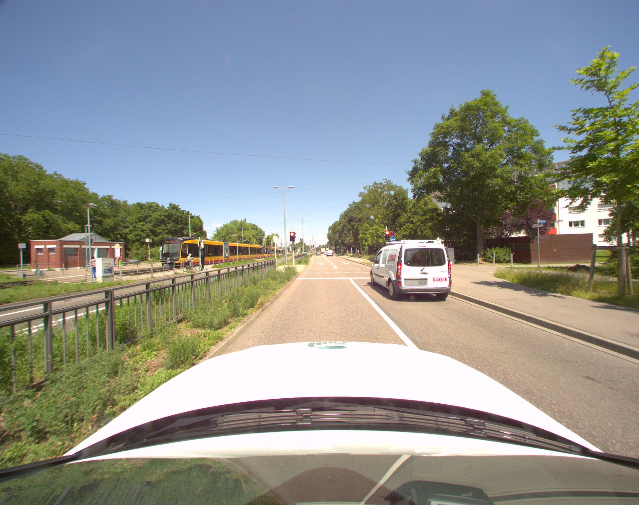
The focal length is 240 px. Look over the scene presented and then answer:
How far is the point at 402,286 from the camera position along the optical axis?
7.03 meters

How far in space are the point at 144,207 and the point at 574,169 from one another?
79.6 m

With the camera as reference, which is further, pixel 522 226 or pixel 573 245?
pixel 522 226

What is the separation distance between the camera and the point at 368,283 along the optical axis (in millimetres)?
11087

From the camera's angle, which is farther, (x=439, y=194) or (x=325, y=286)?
(x=439, y=194)

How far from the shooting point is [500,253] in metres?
19.3

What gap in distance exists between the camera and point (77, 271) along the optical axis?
2407cm

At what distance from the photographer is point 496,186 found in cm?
1701

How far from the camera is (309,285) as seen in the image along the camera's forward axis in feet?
35.2

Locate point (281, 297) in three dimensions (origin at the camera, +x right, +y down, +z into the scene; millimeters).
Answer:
(-1405, 1525, 7917)

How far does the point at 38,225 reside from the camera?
4743 centimetres

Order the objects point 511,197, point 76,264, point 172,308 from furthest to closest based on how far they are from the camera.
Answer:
1. point 76,264
2. point 511,197
3. point 172,308

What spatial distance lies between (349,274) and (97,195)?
96.2m

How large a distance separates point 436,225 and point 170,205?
68.2 metres

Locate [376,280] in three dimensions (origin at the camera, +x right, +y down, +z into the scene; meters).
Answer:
(2.15, 1.18, 9.81)

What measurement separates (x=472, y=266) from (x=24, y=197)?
246ft

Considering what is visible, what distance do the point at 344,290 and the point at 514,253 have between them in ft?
57.8

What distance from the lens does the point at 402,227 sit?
45.5 meters

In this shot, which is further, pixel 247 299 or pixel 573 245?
pixel 573 245

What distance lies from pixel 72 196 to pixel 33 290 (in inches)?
2480

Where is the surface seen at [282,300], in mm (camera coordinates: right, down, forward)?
(-1312, 1522, 7502)

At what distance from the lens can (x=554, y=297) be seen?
6.44 metres

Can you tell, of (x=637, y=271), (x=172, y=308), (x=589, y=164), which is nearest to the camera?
(x=172, y=308)
